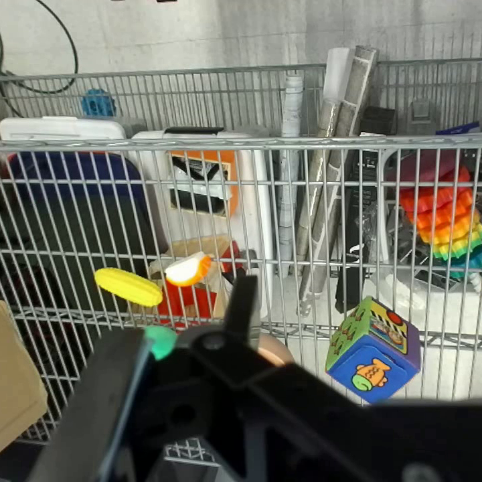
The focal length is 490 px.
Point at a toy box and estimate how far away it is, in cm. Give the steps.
Location: (374, 352)
Edge pixels: (338, 327), (410, 377)
Size in the image = √((410 − 338)² + (377 − 327)²) = 88 px
Actual size ≈ 9.7 cm
Distance = focal length × actual size / size in the image = 490 × 9.7 / 88 = 54.0 cm
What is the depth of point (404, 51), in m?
1.114
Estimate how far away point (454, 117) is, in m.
1.135
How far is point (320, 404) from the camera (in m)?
0.089
